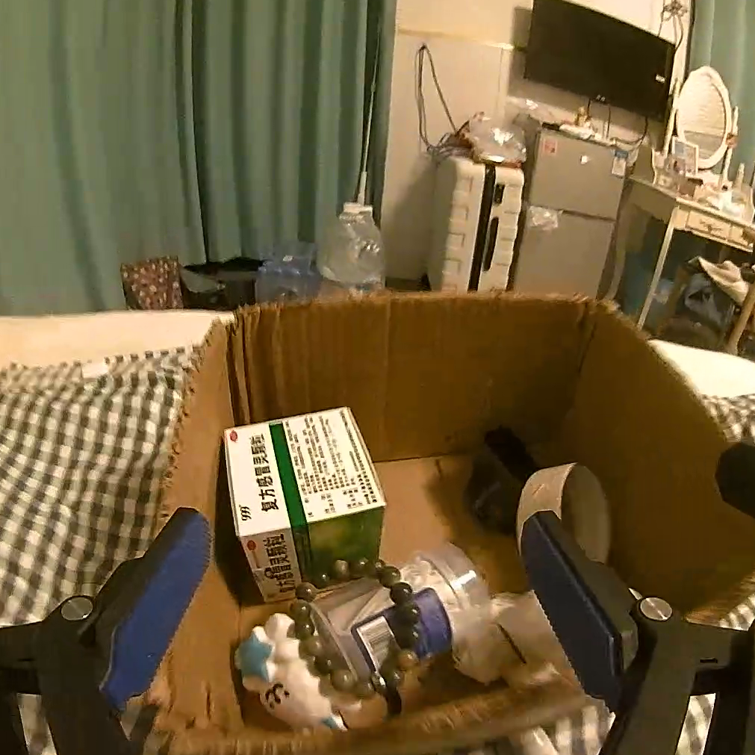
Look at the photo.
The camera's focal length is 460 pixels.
Edge to edge, how wide is the cardboard box at (x=305, y=495) (mm)? Just the number.
Answer: 79
If I'm looking through this camera, how far away is the blue star at (x=252, y=653) (mm)? Just the number.
Answer: 209
